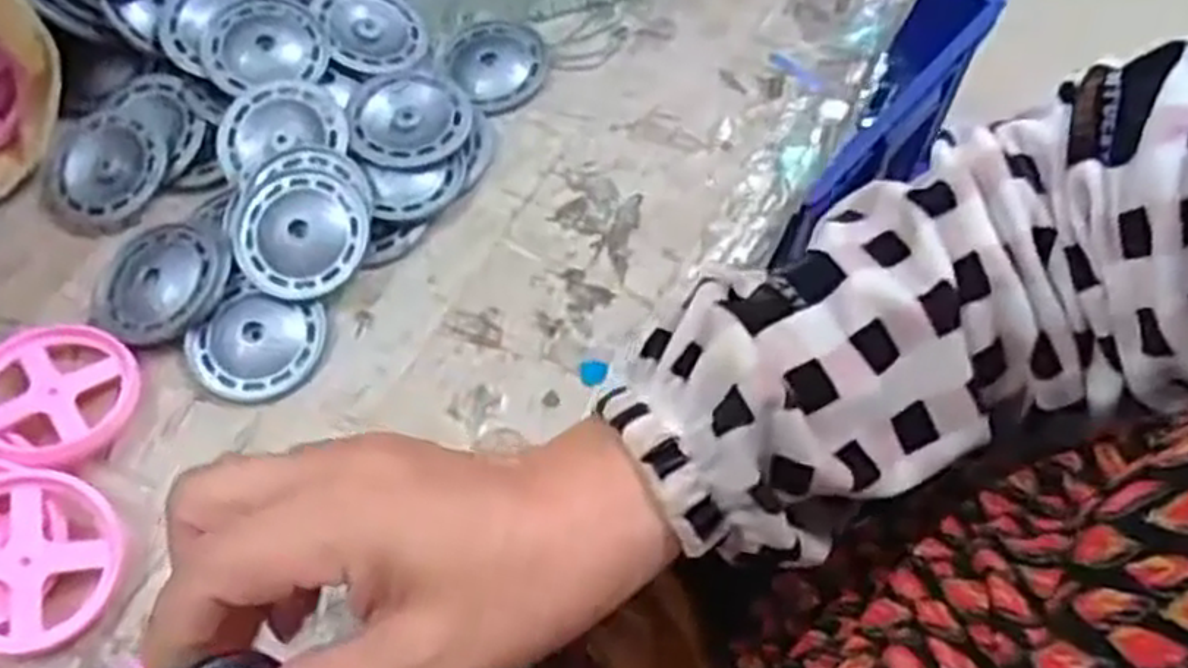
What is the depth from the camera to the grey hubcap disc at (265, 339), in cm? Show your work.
Opposite edges: (183, 344), (328, 344)
Real size across the view: about 6.0 cm
Apparent size = 328 - 183 = 145 px
Focal length: about 1000 px
Distance from the camera = focal length * real size / apparent size = 1000 * 6.0 / 145 = 41.4 cm
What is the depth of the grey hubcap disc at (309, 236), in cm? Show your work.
Opposite edges: (230, 236), (370, 236)
Real size across the view: about 5.9 cm
Apparent size = 370 - 230 = 140 px
Distance from the camera = focal length * real size / apparent size = 1000 * 5.9 / 140 = 42.1 cm
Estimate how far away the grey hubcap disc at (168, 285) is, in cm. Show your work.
Opposite edges: (204, 226), (125, 344)
Real size across the view: about 6.1 cm
Apparent size = sqrt((204 - 125)^2 + (344 - 226)^2) = 142 px
Distance from the camera = focal length * real size / apparent size = 1000 * 6.1 / 142 = 43.0 cm
